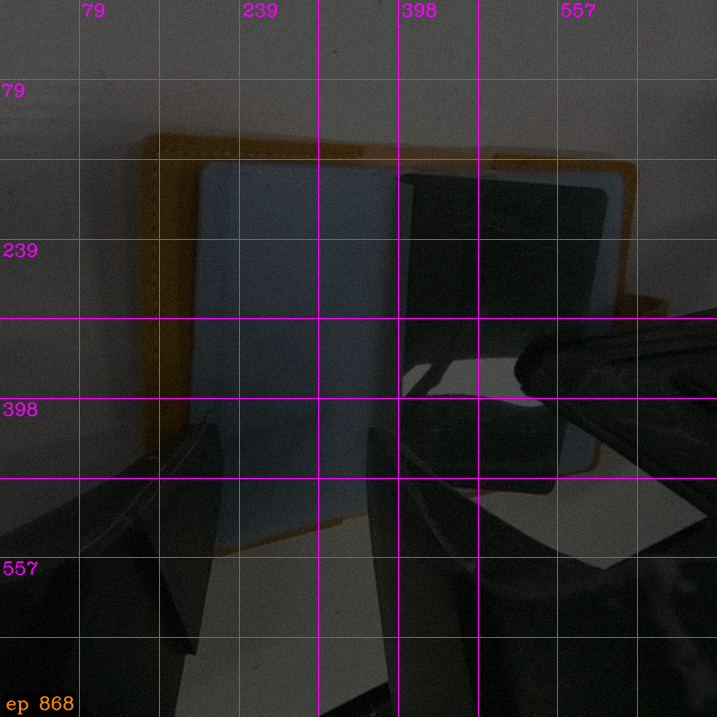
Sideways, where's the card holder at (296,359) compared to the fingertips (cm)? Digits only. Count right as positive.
0.1
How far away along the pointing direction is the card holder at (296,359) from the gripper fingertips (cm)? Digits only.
2.2
